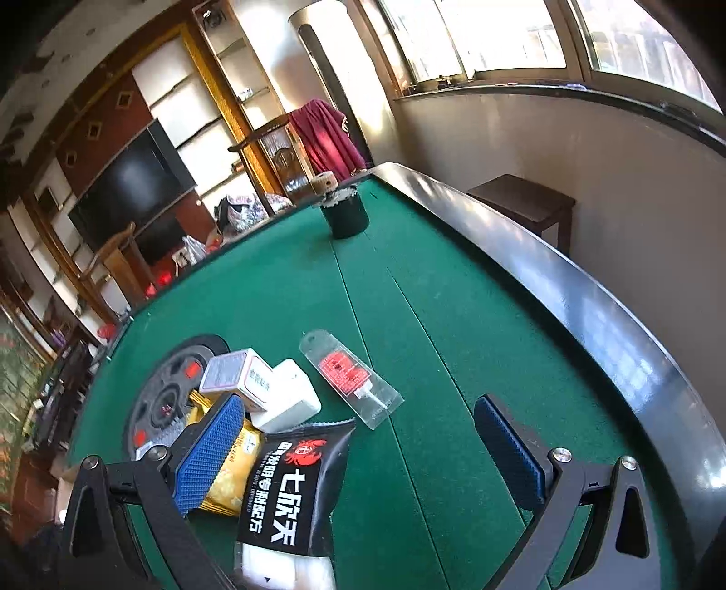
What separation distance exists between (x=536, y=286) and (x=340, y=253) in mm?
245

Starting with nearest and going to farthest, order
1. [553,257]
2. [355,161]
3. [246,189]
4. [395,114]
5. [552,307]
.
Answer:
[552,307] < [553,257] < [355,161] < [395,114] < [246,189]

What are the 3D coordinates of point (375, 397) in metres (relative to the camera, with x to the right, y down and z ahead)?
(0.011, 0.056, 0.181)

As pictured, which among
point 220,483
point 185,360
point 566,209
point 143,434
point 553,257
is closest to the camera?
point 220,483

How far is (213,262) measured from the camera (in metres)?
0.575

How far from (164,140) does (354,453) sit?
2306 millimetres

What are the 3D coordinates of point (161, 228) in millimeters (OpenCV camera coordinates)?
(-1670, -709, 1847)

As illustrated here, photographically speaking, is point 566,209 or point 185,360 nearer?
point 185,360

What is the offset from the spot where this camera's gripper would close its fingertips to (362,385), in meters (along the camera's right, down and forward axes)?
(0.001, 0.015, 0.062)

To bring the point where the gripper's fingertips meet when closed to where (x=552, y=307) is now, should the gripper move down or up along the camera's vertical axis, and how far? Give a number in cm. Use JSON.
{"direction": "up", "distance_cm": 4.1}

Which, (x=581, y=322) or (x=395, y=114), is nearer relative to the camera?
(x=581, y=322)

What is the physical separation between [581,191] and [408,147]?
1299mm

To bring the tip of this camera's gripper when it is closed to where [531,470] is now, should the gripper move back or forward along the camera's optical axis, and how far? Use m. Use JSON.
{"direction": "back", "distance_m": 0.070}

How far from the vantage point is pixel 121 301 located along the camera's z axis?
2110 mm

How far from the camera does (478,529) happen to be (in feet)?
0.352

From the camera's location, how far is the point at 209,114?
1471 mm

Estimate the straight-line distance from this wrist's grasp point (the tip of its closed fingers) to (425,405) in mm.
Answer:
70

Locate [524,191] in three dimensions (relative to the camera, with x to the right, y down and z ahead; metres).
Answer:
(0.630, -0.461, 0.849)

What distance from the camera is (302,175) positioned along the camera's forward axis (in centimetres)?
109.7

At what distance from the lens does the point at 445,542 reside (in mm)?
109

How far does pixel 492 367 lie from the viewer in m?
0.176

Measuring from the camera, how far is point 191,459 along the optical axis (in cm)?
6.6

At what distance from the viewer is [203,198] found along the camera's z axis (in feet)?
6.149

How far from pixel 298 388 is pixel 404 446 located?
8.7 cm

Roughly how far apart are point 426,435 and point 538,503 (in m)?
0.115

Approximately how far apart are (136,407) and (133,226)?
3.692 feet
